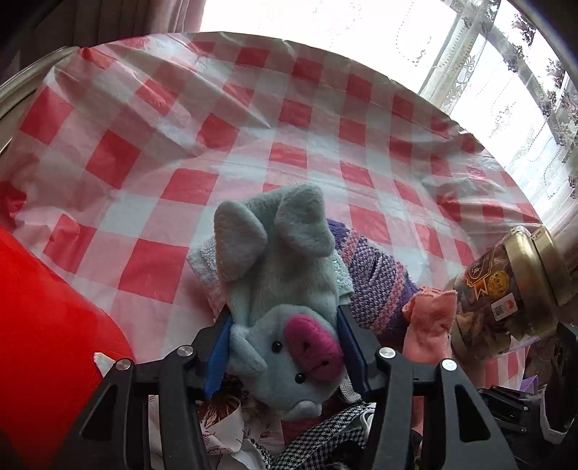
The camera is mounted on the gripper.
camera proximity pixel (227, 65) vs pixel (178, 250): Pixel (178, 250).
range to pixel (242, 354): 96 millimeters.
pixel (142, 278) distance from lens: 165 millimeters.
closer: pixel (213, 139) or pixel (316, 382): Pixel (316, 382).
